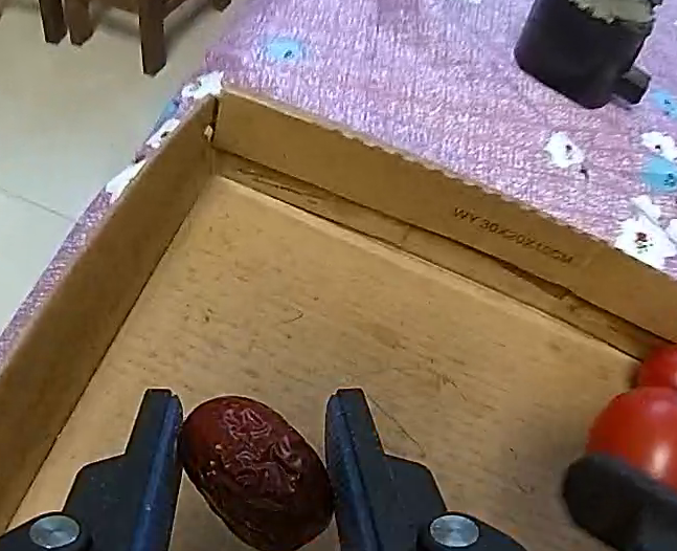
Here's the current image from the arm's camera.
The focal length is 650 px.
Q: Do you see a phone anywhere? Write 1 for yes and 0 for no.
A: 0
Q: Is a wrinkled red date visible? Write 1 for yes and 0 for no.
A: 1
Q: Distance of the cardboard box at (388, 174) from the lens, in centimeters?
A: about 19.1 cm
